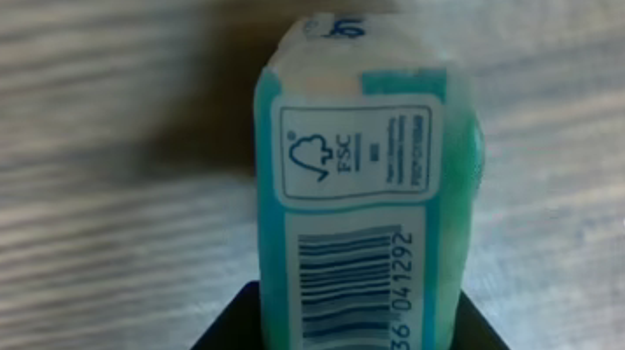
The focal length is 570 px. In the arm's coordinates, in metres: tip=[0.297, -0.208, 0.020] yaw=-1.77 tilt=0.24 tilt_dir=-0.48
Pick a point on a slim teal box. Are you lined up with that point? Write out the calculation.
Slim teal box: at (370, 233)
Spot straight below the gripper: (330, 314)
Offset right in the image ≈ 0.003 m
Offset up in the image ≈ 0.025 m
Image right, in the arm's axes = (cos(yaw), sin(yaw)) = (cos(-1.77), sin(-1.77)) = (-0.198, -0.980)
Image up, in the arm's axes = (-sin(yaw), cos(yaw)) = (0.980, -0.198)
Move = offset right · image right + offset up · image up = 0.003 · (-0.198, -0.980) + 0.025 · (0.980, -0.198) = (0.024, -0.008) m
Target = tip + move = (0.297, -0.208) + (0.024, -0.008) = (0.321, -0.216) m
Length of the move = √(0.024² + (-0.008)²) = 0.025 m
Lined up (within 0.02 m)? 0.025 ≥ 0.02, so no
